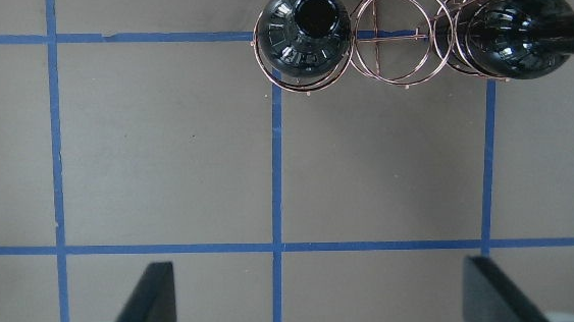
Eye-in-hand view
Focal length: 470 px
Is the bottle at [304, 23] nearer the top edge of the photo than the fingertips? Yes
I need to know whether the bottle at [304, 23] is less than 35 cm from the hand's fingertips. Yes
